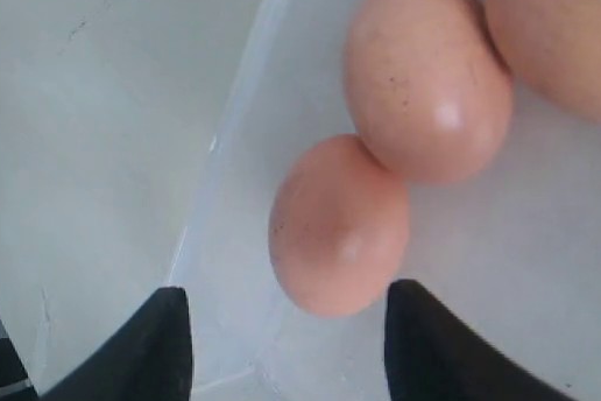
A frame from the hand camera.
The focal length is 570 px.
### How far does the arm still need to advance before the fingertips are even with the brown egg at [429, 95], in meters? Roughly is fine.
0.04 metres

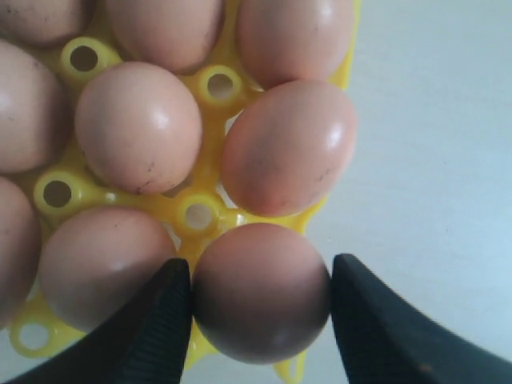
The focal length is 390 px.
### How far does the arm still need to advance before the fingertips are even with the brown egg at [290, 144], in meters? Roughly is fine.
0.02 metres

